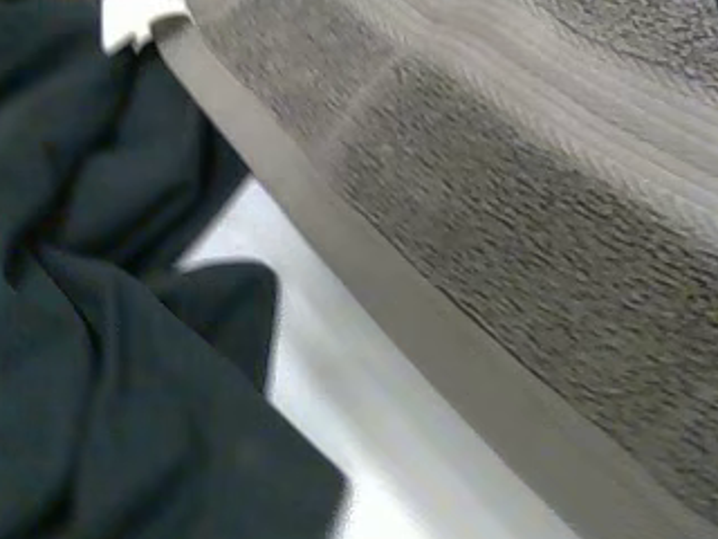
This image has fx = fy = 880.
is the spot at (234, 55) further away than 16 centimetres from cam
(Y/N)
Y
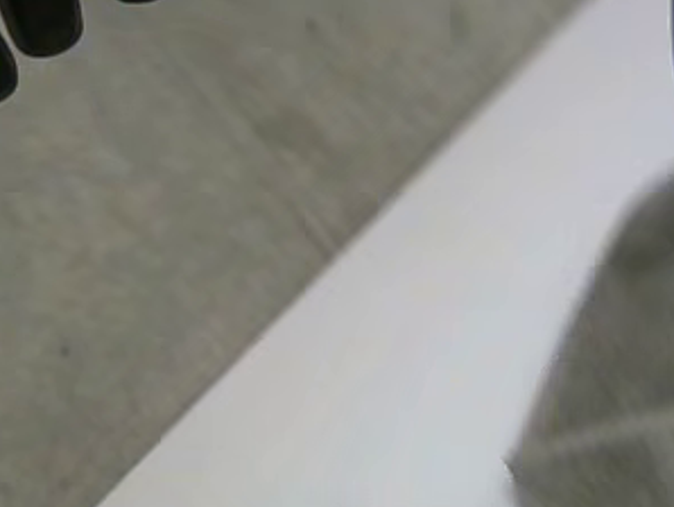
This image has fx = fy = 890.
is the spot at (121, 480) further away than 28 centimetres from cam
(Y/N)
Y
